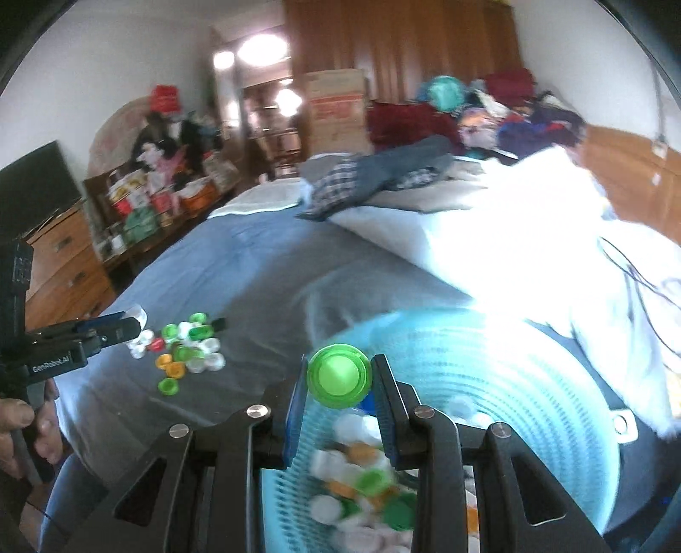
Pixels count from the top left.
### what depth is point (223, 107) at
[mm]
Depth: 1761 mm.

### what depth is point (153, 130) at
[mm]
Depth: 1187 mm.

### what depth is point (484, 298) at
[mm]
Depth: 463 mm.

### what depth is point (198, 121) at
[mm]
Depth: 1578 mm.

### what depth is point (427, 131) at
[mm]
Depth: 1276 mm.

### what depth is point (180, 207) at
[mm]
Depth: 1432 mm.

